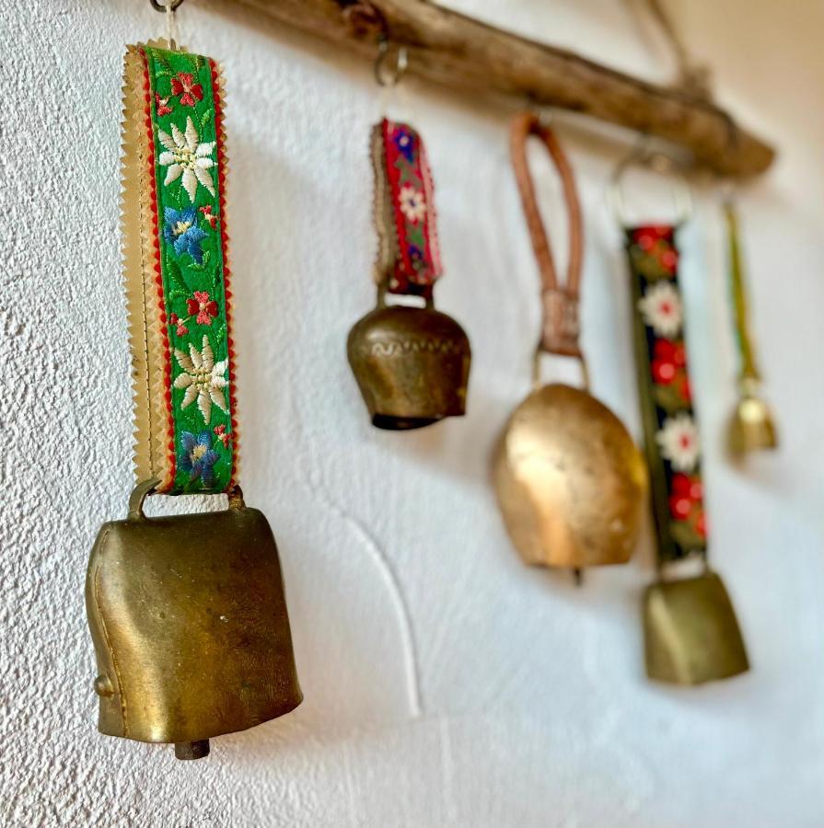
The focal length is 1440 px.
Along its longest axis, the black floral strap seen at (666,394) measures 7.5 inches.
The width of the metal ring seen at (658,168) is 2.0 inches.
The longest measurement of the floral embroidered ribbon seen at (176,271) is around 7.5 inches.
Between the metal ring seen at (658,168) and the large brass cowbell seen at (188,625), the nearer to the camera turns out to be the large brass cowbell.
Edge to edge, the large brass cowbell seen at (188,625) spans 3.2 inches.
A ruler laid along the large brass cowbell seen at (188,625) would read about 4.5 inches.
